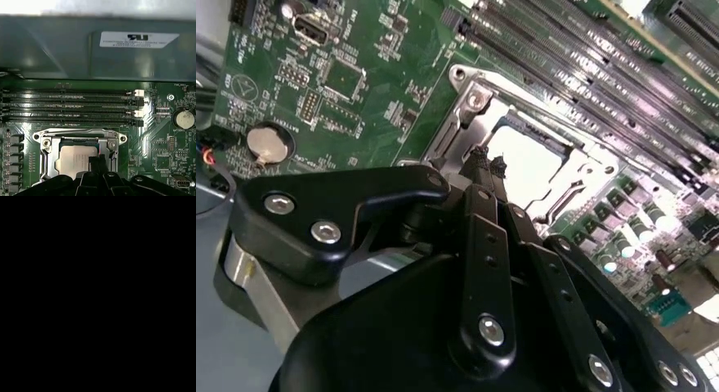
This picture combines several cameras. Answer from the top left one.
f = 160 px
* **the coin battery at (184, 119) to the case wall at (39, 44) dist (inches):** 6.5
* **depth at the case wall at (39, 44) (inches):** 3.1
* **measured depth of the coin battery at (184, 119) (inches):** 7.0
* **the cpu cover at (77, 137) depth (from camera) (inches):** 6.6
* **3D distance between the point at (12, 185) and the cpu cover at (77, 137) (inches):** 3.3
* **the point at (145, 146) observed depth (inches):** 7.1
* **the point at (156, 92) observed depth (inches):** 7.2
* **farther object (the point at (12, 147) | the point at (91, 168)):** point at (12, 147)
